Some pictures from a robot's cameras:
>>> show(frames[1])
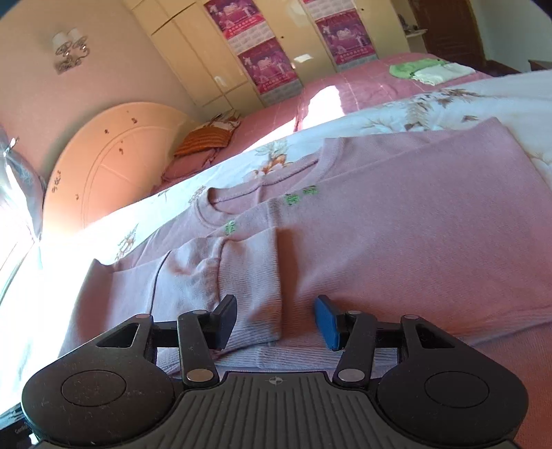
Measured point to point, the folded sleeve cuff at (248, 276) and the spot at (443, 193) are 16 centimetres apart.
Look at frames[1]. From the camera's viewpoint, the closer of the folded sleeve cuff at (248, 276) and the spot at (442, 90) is the folded sleeve cuff at (248, 276).
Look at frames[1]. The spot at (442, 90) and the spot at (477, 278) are 29 centimetres apart.
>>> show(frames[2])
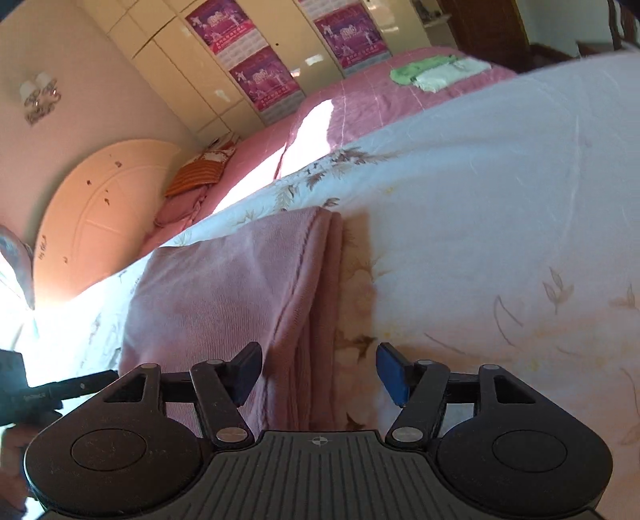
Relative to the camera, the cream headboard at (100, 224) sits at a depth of 124 centimetres.
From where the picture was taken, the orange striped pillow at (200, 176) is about 158 centimetres away.
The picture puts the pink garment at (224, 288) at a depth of 23 centimetres.
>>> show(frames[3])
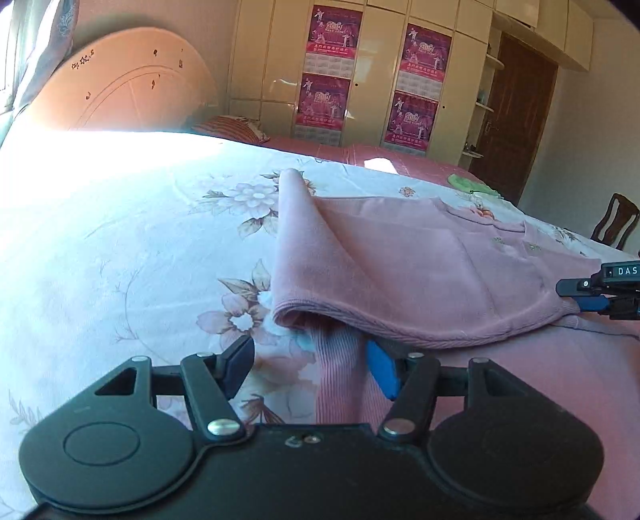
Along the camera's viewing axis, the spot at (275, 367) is 16 centimetres out.
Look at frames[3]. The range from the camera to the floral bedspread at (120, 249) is 21 centimetres.
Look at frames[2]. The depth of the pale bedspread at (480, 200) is 18 centimetres.
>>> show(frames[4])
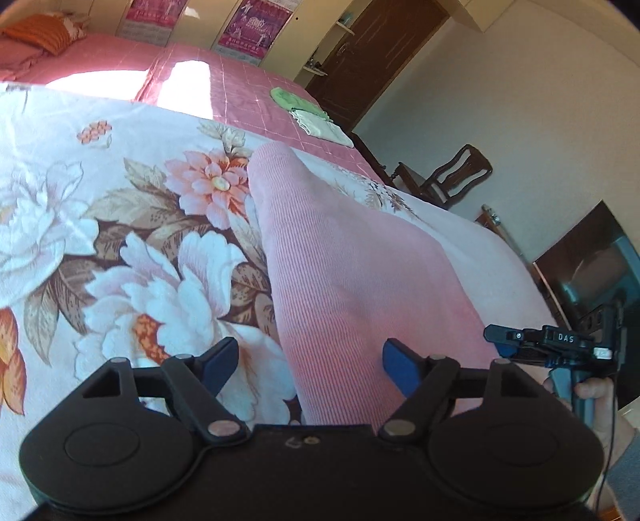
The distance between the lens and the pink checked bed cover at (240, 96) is 101 centimetres.
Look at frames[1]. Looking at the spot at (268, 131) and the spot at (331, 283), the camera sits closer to the spot at (331, 283).
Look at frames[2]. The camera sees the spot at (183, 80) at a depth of 181 centimetres.
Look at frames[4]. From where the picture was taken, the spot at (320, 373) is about 14 centimetres away.
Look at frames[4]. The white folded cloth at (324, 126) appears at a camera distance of 121 centimetres.
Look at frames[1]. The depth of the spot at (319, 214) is 21 centimetres.
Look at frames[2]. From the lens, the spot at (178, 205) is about 154 centimetres away.
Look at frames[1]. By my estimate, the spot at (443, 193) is 16 centimetres from the camera.
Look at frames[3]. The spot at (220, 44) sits 159 centimetres from the camera.
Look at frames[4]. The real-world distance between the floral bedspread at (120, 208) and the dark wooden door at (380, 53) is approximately 328 centimetres.
